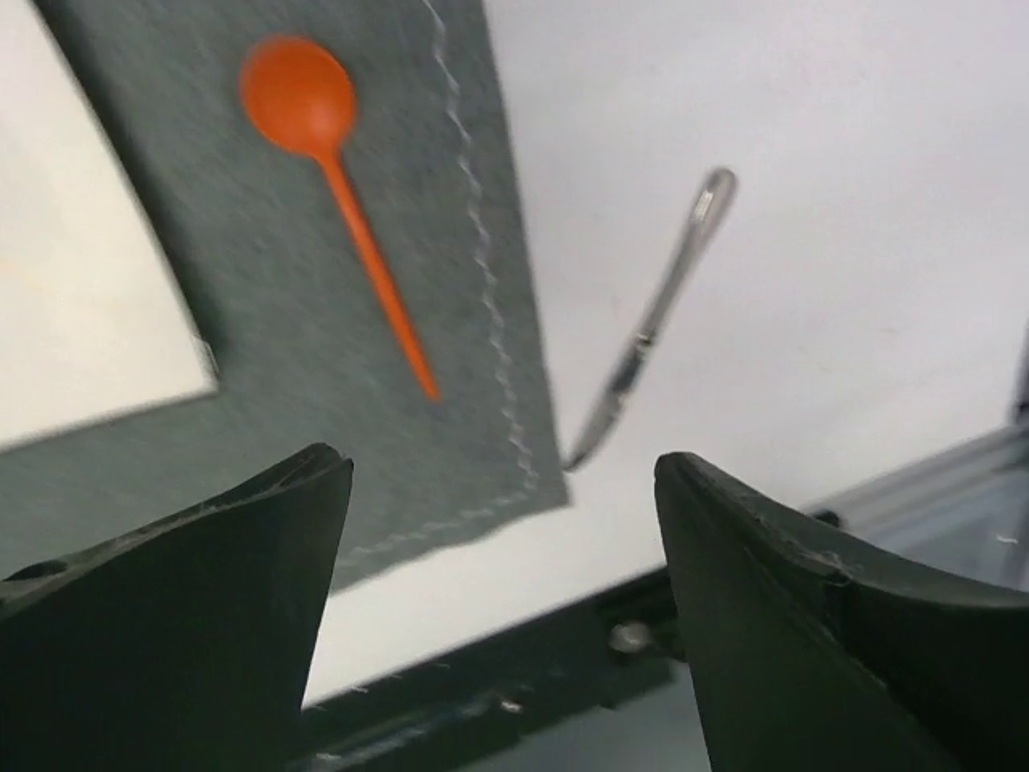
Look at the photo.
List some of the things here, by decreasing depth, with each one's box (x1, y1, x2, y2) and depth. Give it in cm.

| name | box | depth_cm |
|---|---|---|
| white board | [307, 0, 1029, 701] | 38.7 |
| silver knife | [564, 167, 736, 471] | 32.3 |
| gray placemat | [0, 0, 566, 587] | 27.5 |
| white board | [0, 0, 215, 449] | 25.8 |
| orange spoon | [241, 37, 439, 400] | 24.4 |

